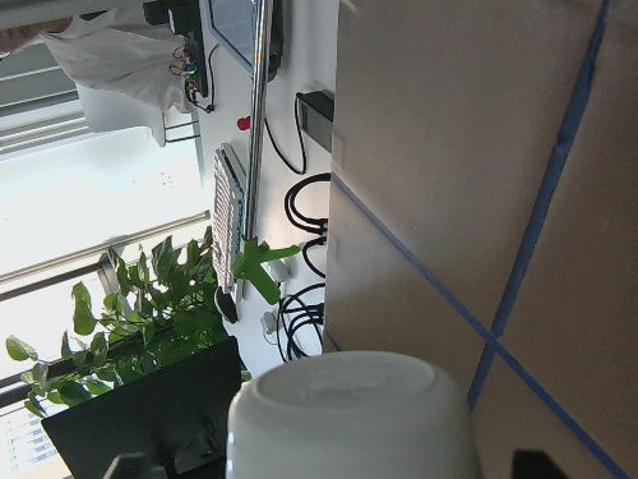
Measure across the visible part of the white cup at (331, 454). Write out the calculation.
Actual size ≈ 5.8 cm
Edge pixels: (227, 454), (476, 454)
Apparent size = 476 - 227 = 249 px
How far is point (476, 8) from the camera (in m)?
0.351
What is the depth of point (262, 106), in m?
0.757
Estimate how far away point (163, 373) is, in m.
0.934
